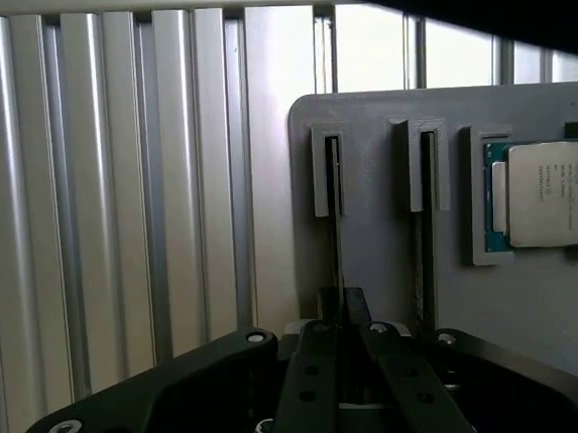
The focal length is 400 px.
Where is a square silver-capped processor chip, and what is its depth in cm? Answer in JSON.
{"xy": [554, 176], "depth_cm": 15.8}
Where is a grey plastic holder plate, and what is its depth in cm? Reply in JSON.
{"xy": [556, 306], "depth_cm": 17.7}
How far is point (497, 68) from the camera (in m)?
0.18
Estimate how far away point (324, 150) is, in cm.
15.0
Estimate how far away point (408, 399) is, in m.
0.07
